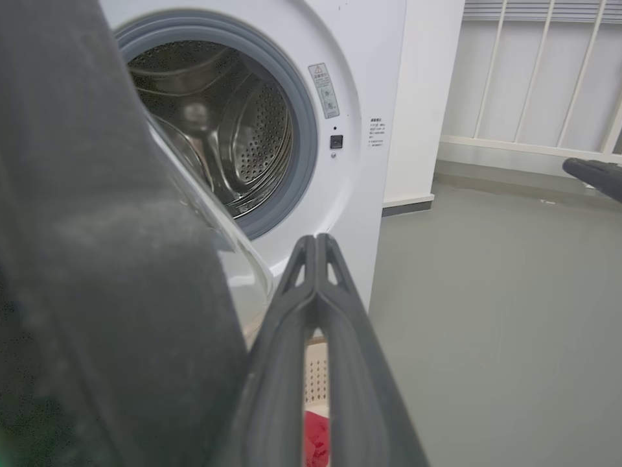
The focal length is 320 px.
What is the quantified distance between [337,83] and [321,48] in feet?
0.182

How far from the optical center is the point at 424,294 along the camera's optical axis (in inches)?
35.73

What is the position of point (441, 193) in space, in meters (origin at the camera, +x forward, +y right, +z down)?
(1.503, 0.626, -0.192)

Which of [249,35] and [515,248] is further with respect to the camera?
[515,248]

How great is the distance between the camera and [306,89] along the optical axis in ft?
1.551

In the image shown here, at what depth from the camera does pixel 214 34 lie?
15.76 inches

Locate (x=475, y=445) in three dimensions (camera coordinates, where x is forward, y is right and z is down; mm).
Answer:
(560, 295, 382)

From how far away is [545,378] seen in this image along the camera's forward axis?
671 mm

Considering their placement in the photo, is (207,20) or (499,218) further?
(499,218)

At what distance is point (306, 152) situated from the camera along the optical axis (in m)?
0.529

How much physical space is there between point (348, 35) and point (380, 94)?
0.318 ft

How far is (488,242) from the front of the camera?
114.2 centimetres

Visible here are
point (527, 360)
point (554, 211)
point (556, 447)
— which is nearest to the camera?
point (556, 447)

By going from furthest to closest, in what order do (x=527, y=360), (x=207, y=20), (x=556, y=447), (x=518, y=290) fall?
(x=518, y=290) → (x=527, y=360) → (x=556, y=447) → (x=207, y=20)

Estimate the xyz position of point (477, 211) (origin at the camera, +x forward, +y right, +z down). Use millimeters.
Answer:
(1340, 715, -94)

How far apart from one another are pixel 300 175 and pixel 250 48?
20.4cm

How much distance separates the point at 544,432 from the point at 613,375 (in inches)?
10.40

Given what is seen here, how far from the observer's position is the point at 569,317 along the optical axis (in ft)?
2.692

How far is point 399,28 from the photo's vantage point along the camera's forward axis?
0.435 meters

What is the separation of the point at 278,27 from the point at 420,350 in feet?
2.313

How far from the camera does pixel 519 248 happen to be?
1.111 metres

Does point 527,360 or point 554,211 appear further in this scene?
point 554,211

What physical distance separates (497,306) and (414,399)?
40.6cm
